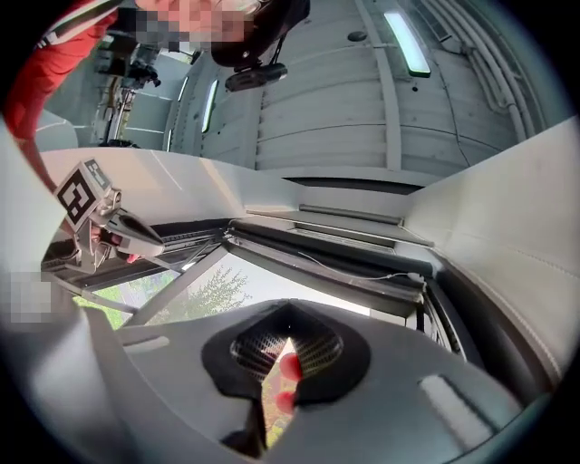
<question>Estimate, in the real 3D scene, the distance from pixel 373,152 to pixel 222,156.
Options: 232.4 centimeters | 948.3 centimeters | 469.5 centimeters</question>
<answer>232.4 centimeters</answer>
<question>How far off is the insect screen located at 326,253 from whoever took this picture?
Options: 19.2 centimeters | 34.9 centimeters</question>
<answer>34.9 centimeters</answer>
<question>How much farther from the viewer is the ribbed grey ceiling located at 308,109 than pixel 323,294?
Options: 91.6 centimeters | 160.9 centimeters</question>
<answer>91.6 centimeters</answer>
